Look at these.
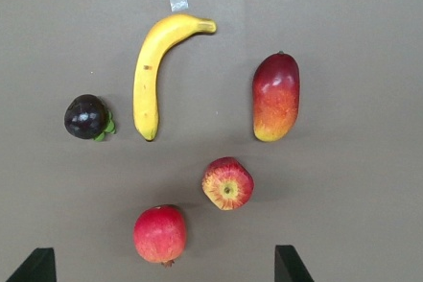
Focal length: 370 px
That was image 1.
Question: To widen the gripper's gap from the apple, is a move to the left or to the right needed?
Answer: left

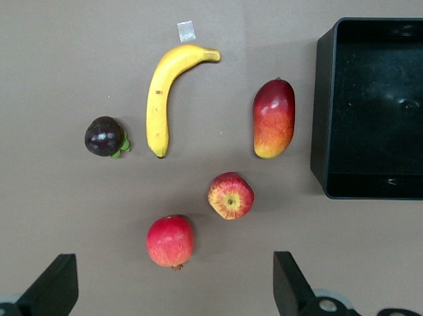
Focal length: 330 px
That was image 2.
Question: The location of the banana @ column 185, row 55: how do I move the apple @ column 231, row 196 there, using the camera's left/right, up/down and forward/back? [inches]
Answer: left: 2.7, up: 8.3 and back: 0.0

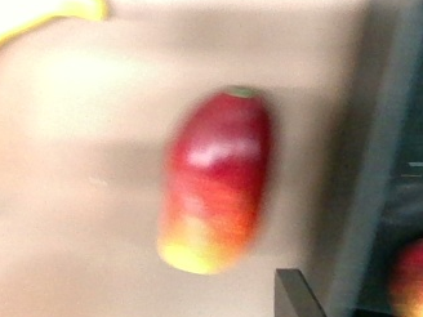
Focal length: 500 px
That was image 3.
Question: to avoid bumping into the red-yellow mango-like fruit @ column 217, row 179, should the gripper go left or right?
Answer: left

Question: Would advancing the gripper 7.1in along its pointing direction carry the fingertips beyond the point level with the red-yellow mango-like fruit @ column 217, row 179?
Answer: yep

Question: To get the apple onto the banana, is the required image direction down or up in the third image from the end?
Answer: up

